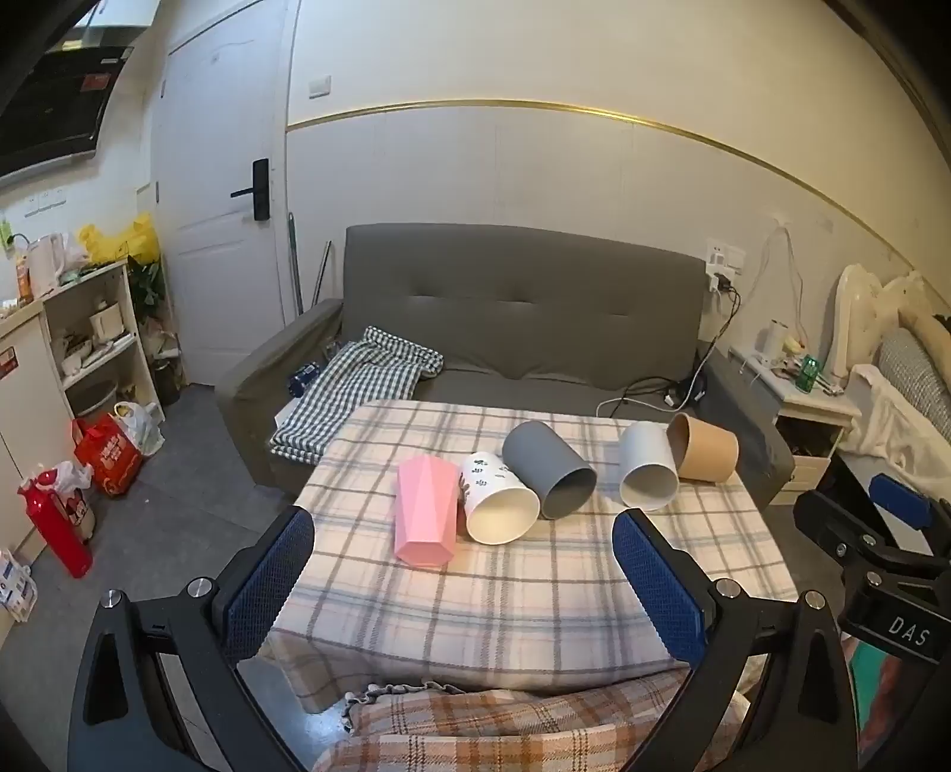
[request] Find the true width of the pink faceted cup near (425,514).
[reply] 5.7 cm wide.
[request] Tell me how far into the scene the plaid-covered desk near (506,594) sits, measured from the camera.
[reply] Its depth is about 29.5 cm.
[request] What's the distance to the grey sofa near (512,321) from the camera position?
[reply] About 105.7 cm from the camera.
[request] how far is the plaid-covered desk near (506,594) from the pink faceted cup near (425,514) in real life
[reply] Estimated: 10.3 cm.
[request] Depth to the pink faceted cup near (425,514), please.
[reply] Looks like 31.0 cm.
